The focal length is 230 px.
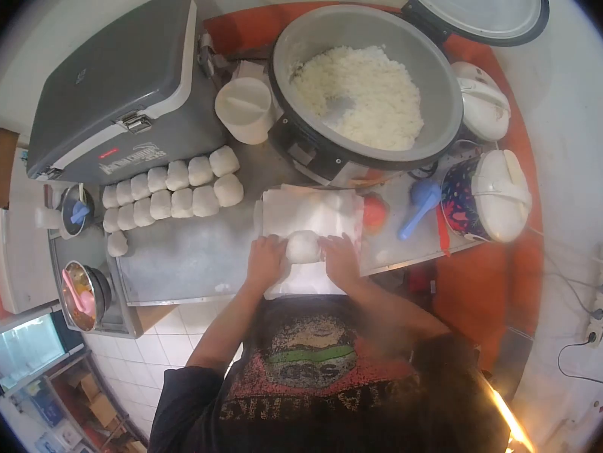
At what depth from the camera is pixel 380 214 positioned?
0.608 m

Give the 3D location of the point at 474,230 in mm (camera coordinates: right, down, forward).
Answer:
(480, 10, 510)

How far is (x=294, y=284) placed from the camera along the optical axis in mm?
626

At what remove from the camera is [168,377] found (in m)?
0.294

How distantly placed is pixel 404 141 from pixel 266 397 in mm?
539

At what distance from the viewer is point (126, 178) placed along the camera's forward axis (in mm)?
560

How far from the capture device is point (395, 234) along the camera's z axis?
65.4 cm

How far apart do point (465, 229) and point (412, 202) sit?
19.0cm

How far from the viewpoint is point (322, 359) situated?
0.279 meters

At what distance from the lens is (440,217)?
64.0 cm

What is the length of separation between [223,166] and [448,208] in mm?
657

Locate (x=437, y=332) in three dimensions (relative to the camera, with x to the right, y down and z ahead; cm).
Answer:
(25.4, 19.8, 34.4)

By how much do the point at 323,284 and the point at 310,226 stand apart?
0.532ft

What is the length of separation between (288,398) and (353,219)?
48.3cm

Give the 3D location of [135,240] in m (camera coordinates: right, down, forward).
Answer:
(-0.544, 0.046, 0.613)

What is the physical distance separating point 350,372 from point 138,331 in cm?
82.3

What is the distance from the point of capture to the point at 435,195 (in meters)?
0.592

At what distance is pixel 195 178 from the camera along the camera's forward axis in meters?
0.588
